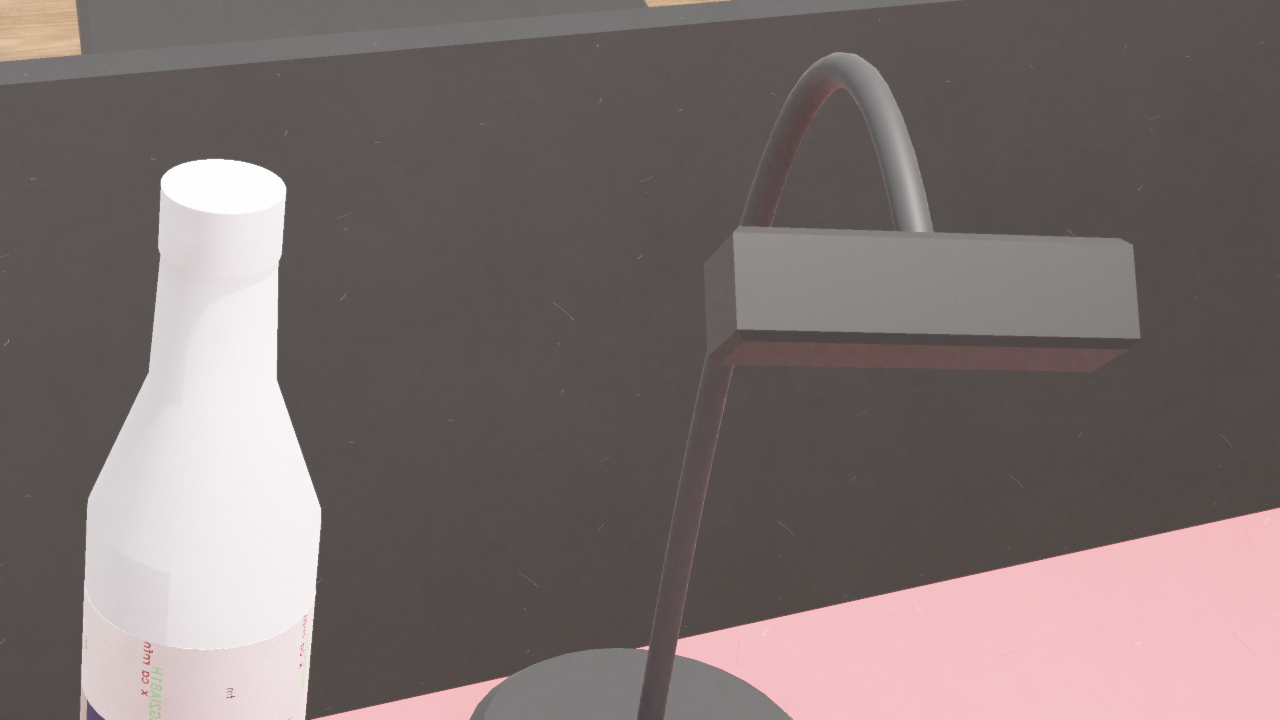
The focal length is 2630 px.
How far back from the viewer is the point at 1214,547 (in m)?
0.999

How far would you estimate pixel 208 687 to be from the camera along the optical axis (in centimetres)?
67.3

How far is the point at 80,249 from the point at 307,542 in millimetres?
341

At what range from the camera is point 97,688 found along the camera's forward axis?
0.685 m

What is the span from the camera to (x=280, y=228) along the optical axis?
0.639m

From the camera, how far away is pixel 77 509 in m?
1.035

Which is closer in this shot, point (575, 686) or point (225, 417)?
point (225, 417)

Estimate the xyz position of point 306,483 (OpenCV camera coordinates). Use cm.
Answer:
(-8.6, 3.2, 67.6)

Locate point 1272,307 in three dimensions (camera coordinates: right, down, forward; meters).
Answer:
(0.322, -0.027, 1.336)

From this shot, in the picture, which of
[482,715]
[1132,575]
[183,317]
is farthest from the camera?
[1132,575]

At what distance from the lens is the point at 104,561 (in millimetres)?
665

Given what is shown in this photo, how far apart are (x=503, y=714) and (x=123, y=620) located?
182mm

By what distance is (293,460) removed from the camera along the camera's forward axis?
26.33 inches

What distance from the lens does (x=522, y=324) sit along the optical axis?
1.100 metres

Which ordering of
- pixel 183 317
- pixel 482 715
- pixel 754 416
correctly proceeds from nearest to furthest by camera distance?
1. pixel 183 317
2. pixel 482 715
3. pixel 754 416

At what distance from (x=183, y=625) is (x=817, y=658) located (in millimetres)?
298

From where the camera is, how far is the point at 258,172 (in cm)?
64.6

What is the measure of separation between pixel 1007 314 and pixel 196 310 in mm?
201

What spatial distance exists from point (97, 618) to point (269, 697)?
0.160 ft

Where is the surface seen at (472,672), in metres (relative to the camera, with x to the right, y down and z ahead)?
(-0.076, 0.141, 1.184)

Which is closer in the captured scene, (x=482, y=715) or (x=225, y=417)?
(x=225, y=417)

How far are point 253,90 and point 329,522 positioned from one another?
20.7 centimetres
